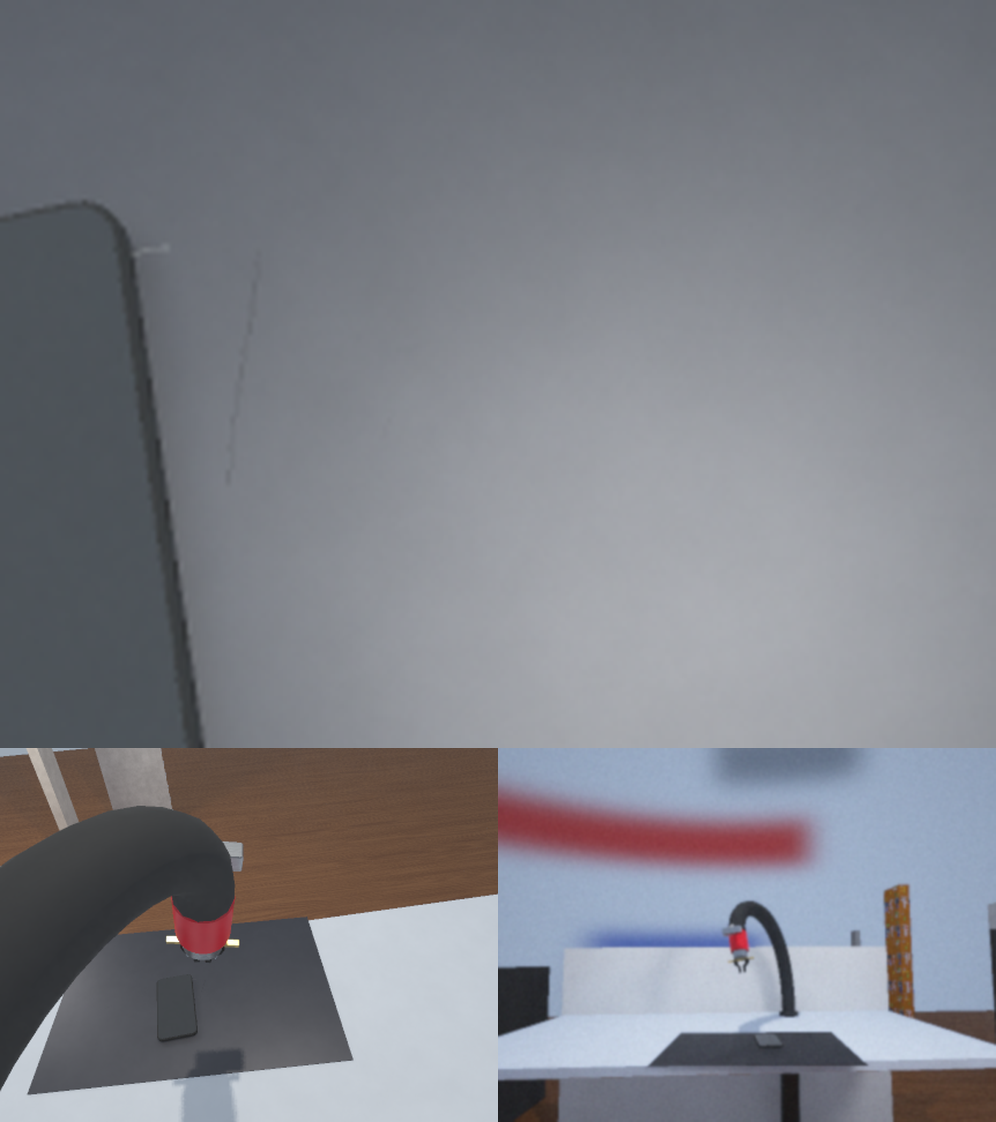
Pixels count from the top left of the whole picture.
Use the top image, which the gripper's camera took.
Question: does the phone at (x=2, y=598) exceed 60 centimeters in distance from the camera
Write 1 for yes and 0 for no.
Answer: 0

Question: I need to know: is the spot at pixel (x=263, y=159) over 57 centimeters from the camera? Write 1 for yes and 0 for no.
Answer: 0

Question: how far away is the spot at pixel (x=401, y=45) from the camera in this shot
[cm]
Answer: around 37.3 centimeters

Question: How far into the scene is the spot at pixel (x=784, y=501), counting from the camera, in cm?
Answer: around 34.3 centimeters

